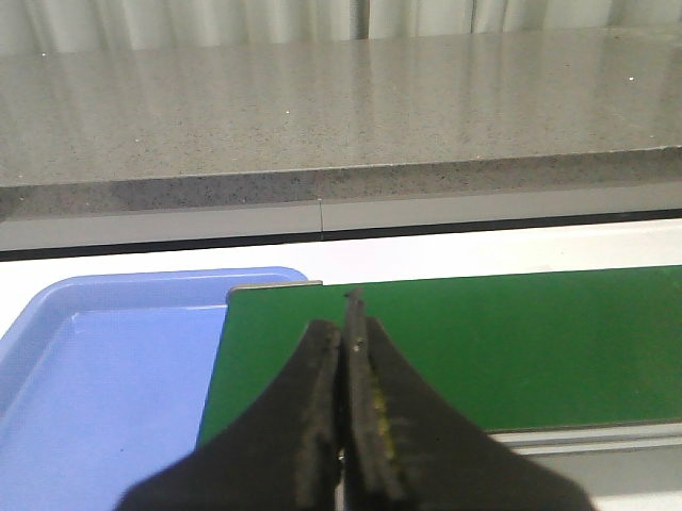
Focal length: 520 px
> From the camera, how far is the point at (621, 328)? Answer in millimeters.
about 373 millimeters
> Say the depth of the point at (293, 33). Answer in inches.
about 41.8 inches
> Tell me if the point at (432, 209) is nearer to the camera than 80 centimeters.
yes
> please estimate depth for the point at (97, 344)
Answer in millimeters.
about 484 millimeters
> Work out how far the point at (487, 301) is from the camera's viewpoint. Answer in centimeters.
about 40.7 centimeters
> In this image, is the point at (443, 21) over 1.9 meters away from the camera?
no
